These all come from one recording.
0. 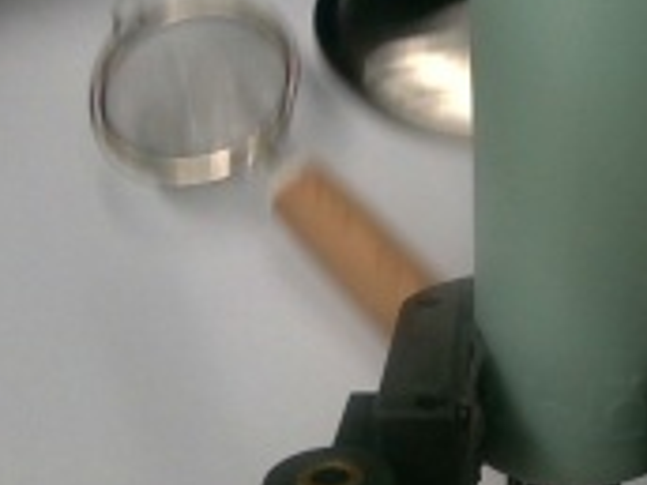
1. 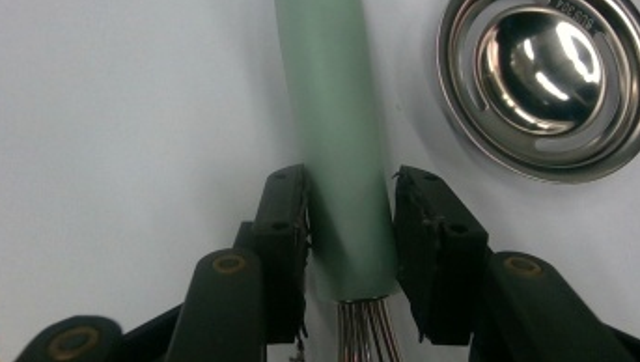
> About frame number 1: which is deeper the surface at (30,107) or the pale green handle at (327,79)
Of the surface at (30,107) and the pale green handle at (327,79), the one with the larger depth is the surface at (30,107).
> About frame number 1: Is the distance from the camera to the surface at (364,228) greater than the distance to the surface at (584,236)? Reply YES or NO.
NO
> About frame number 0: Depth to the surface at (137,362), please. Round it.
The picture puts the surface at (137,362) at a depth of 26 cm.
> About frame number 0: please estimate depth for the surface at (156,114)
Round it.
The depth of the surface at (156,114) is 30 cm.
